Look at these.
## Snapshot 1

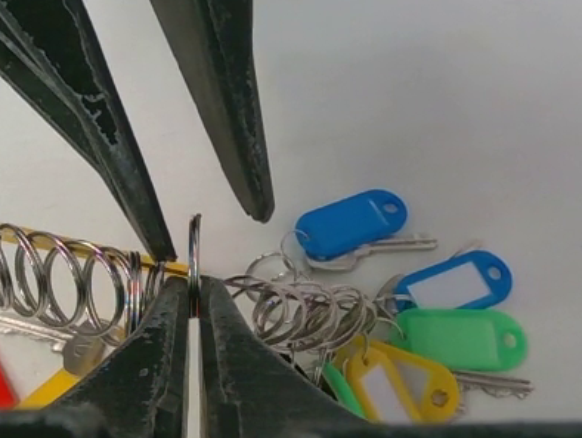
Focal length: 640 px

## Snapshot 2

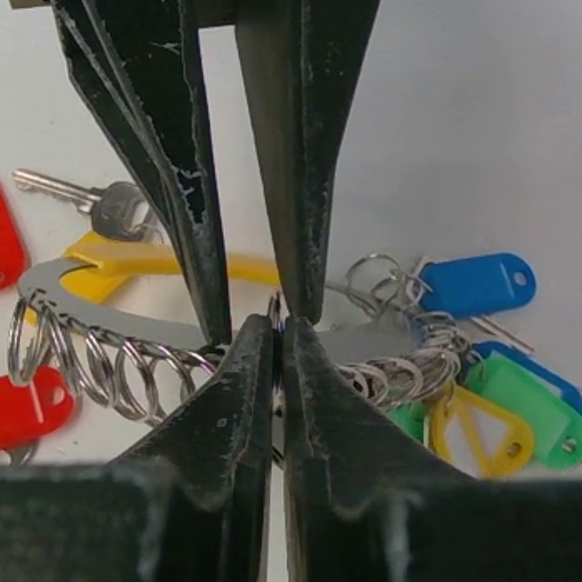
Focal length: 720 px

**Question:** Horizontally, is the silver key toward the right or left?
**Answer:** Left.

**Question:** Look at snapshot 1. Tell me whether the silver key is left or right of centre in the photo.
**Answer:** Right.

